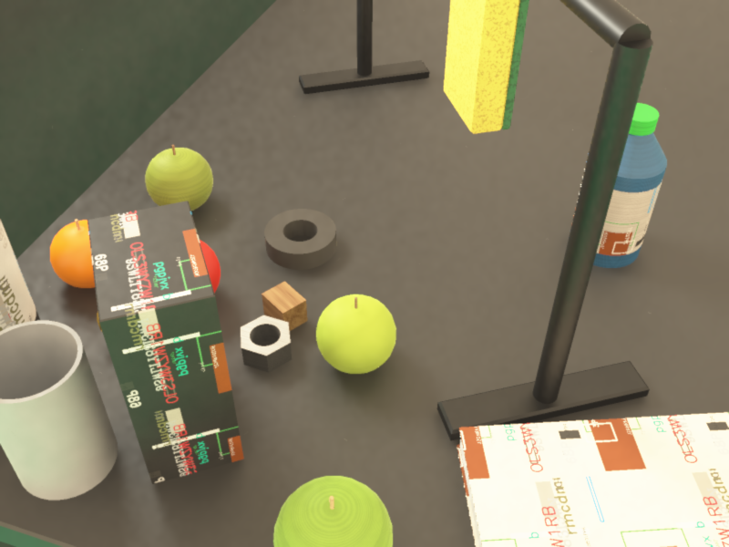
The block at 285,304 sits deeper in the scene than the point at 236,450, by 3.6 inches.
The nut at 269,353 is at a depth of 23.6 inches.
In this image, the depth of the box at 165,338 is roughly 17.7 inches.
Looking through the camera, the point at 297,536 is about 17.4 inches away.
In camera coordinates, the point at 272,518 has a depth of 20.3 inches.
